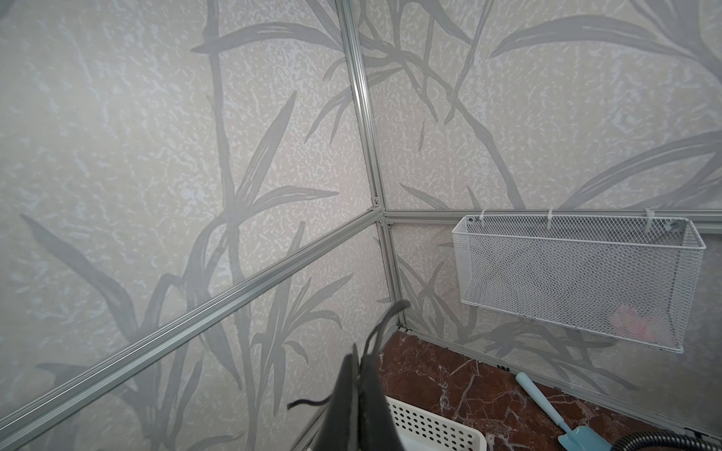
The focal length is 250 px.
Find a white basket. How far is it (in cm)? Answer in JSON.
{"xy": [600, 274], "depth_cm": 44.5}
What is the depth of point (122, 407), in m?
0.37
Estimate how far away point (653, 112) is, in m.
0.41
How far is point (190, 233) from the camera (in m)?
0.43
